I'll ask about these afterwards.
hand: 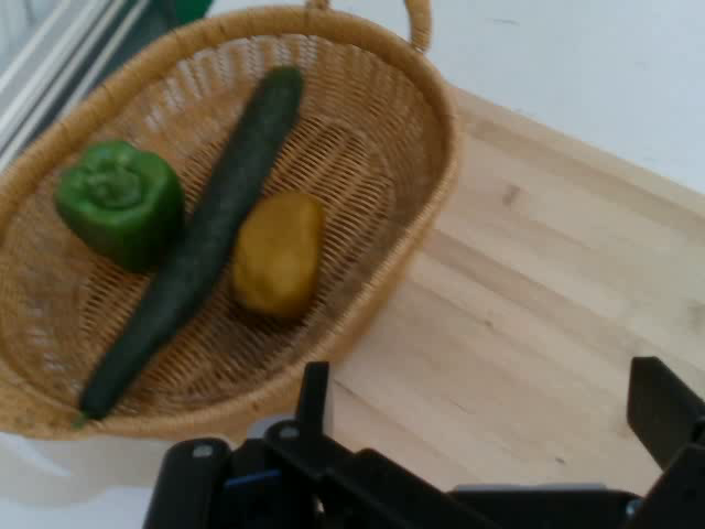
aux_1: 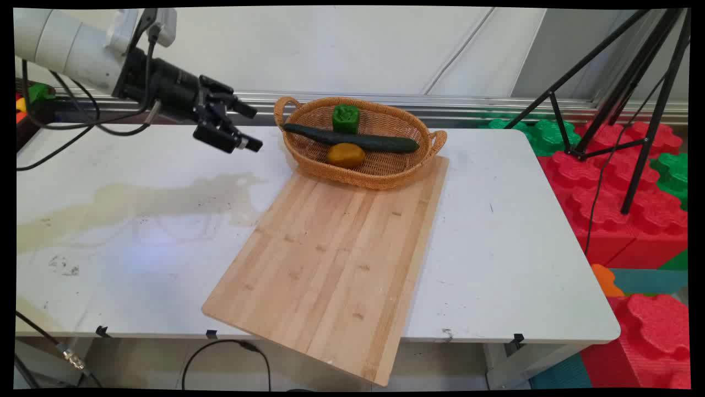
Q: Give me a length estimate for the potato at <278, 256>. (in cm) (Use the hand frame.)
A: 8.6 centimeters.
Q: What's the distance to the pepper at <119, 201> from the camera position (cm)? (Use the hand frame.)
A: 42.6 centimeters.
